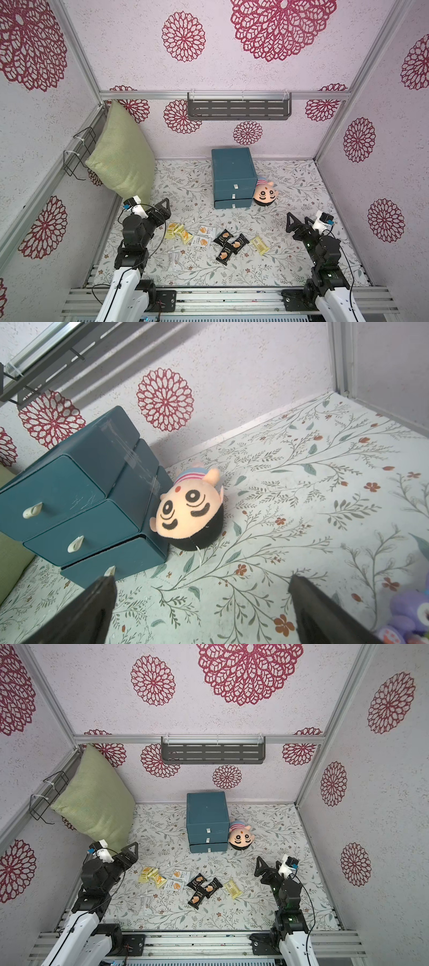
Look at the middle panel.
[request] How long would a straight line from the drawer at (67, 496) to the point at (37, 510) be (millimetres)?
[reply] 40 millimeters
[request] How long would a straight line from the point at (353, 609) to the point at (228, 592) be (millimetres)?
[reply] 135 millimeters
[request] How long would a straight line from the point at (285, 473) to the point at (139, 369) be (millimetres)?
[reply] 470 millimeters
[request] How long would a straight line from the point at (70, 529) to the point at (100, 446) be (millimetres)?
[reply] 129 millimeters
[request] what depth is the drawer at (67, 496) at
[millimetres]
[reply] 243 millimeters
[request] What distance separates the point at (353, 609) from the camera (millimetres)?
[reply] 194 millimeters
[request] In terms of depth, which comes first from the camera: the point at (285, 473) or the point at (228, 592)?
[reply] the point at (228, 592)
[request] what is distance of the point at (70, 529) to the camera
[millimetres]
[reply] 276 millimeters
